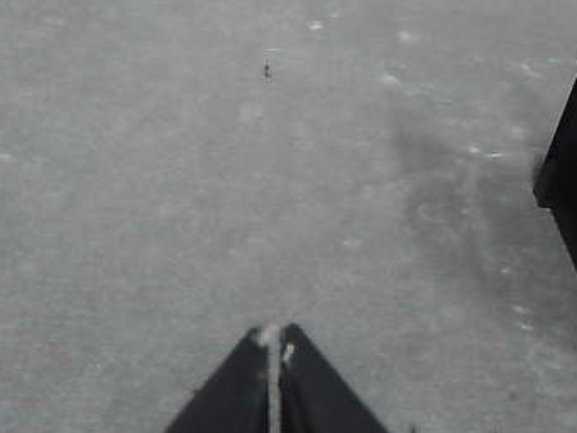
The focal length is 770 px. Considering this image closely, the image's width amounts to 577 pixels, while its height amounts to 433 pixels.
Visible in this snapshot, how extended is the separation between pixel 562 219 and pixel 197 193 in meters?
0.173

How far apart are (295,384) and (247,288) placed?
8.23 inches

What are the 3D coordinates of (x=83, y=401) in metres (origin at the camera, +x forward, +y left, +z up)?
(0.256, 0.067, -0.061)

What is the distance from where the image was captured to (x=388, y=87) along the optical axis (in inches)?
18.54

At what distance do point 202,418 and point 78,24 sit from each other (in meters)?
0.442

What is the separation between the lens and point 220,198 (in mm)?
355

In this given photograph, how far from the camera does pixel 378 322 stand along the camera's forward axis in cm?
30.4

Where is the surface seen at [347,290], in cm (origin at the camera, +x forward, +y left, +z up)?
(31.6, -2.4, -3.0)

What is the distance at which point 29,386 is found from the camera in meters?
0.258

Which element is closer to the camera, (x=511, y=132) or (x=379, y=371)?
(x=379, y=371)

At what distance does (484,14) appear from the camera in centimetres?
59.4

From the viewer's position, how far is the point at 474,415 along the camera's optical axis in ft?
0.898

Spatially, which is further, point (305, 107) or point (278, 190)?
point (305, 107)

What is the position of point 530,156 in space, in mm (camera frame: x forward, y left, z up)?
(424, -133, 33)

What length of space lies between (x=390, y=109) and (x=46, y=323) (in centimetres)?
24.5

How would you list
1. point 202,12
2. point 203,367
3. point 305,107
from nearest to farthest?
1. point 203,367
2. point 305,107
3. point 202,12

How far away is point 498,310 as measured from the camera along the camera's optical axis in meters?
0.319

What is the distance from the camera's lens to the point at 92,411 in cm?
25.4

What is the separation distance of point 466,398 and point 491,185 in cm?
14.6

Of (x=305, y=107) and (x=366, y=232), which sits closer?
(x=366, y=232)

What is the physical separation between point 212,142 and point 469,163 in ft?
0.448

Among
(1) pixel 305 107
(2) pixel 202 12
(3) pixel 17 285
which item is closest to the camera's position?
(3) pixel 17 285

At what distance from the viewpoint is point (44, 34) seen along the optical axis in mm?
473
